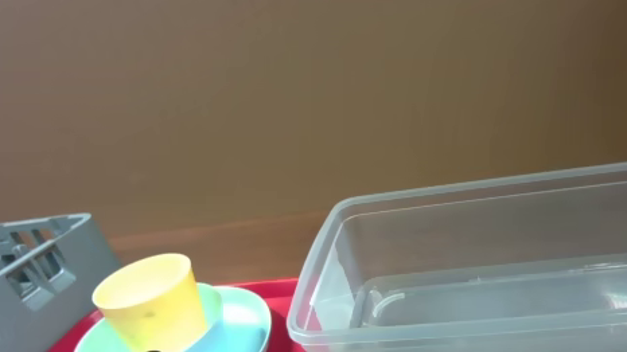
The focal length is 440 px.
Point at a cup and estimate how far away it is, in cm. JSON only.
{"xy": [147, 296], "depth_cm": 33.2}
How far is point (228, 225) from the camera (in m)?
0.66
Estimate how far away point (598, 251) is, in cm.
40.5
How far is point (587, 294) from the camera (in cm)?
37.6
